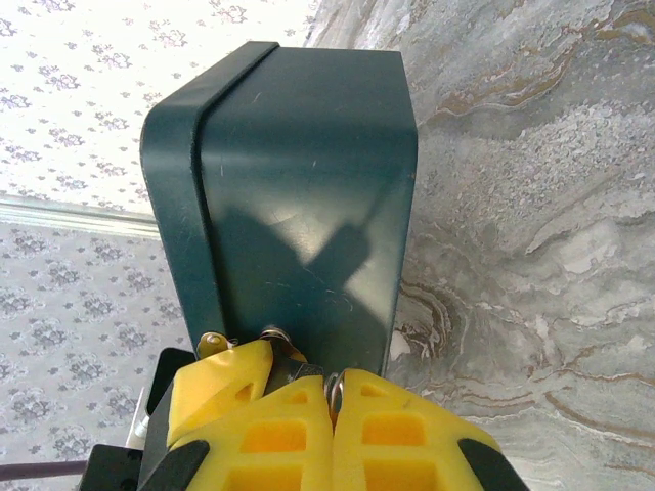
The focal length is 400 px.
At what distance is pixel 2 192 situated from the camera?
0.71 meters

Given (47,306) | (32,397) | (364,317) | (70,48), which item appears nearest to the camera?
(364,317)

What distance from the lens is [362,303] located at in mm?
118

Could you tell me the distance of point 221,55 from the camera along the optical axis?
523 millimetres

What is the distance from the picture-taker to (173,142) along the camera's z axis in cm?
9.0

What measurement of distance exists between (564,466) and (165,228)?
0.17 m

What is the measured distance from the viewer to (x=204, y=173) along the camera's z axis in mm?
94

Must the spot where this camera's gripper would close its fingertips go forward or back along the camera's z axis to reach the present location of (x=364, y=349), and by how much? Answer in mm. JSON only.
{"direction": "forward", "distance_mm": 39}

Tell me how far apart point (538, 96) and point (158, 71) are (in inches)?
20.13

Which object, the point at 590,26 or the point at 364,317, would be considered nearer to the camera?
the point at 364,317

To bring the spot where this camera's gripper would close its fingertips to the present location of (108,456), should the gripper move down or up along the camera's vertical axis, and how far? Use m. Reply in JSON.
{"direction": "down", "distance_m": 0.048}

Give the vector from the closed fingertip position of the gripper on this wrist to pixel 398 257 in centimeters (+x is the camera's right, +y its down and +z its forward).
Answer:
(1.7, -3.2, 1.2)

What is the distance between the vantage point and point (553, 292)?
165 mm

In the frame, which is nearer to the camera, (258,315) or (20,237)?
(258,315)

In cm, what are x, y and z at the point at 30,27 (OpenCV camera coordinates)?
(-35.5, -25.8, 47.0)

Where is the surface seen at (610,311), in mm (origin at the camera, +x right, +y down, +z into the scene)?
(102, 24, 144)

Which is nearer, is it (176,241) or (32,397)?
(176,241)

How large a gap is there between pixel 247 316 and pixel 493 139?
0.16 m

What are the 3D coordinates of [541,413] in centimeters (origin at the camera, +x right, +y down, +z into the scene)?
(8.8, 7.0, 16.3)

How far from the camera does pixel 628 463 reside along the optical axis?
5.26 inches

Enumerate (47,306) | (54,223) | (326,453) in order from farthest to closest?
(54,223) → (47,306) → (326,453)

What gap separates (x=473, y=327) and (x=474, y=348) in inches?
0.40

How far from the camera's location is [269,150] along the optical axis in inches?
3.61

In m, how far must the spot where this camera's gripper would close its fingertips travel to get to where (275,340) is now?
0.04

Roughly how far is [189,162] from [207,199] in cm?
1.2

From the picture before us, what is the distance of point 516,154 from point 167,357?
20.0cm

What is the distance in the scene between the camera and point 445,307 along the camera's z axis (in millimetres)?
223
